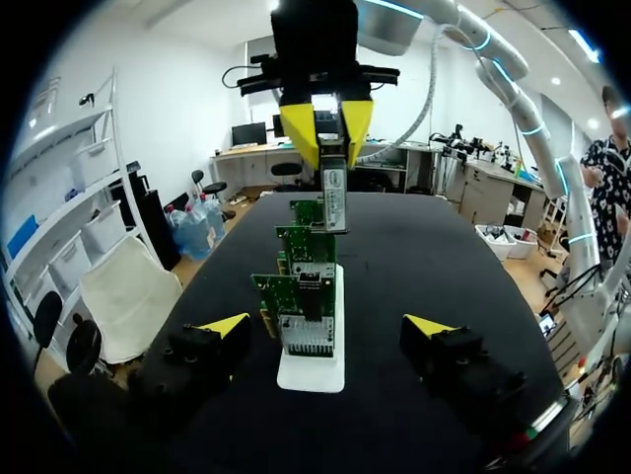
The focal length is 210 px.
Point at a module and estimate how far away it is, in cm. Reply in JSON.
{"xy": [299, 295], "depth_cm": 16.1}
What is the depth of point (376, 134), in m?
2.560
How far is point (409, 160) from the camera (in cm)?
250.9
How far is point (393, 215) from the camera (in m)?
0.565
